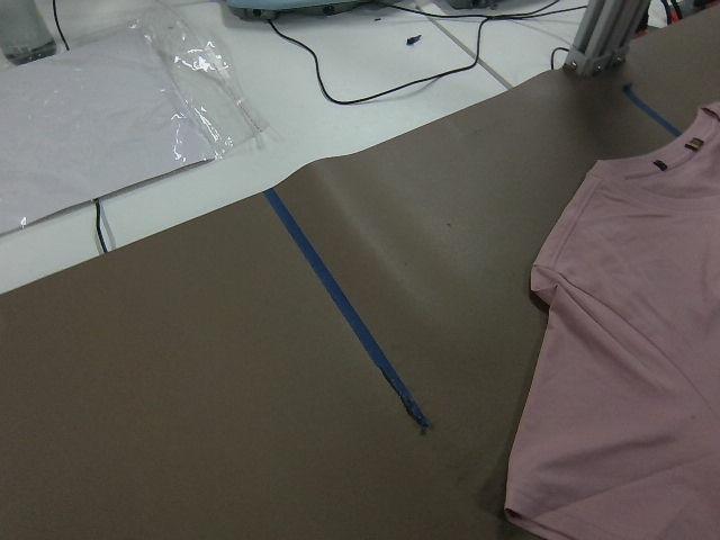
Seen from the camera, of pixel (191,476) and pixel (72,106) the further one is pixel (72,106).
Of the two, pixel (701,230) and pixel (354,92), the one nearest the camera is pixel (701,230).
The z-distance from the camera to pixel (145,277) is 42.2 cm.
